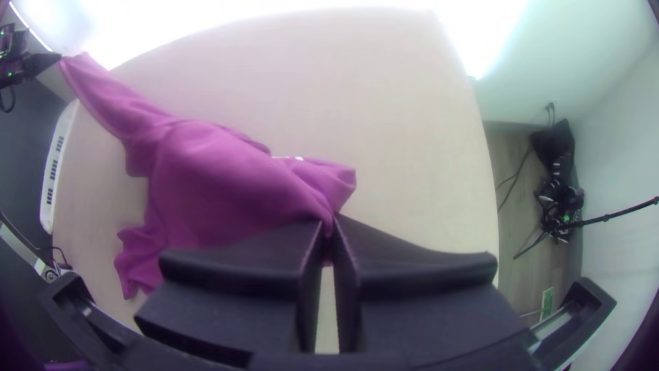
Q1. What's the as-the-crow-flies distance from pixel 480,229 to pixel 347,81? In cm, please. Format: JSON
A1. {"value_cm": 28.2}

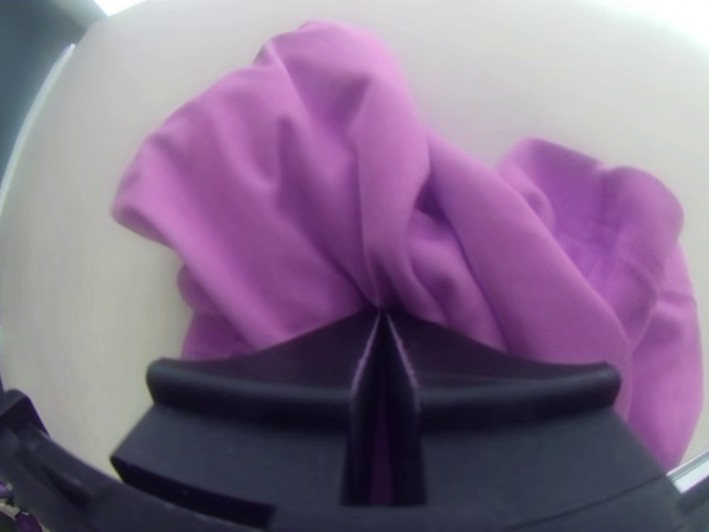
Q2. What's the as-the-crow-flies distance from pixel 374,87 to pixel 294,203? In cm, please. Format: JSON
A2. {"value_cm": 5.1}

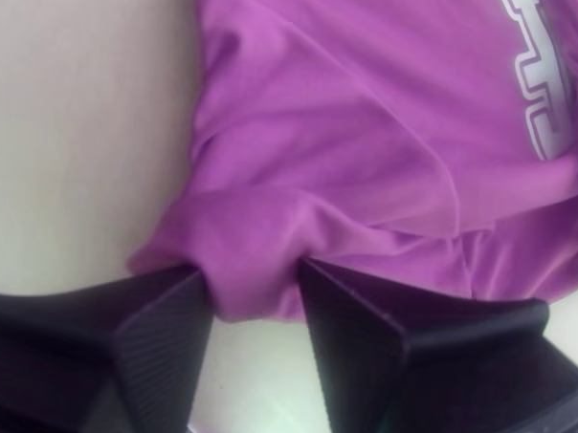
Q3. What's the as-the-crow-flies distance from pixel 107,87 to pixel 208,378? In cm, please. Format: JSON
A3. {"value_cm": 15.9}

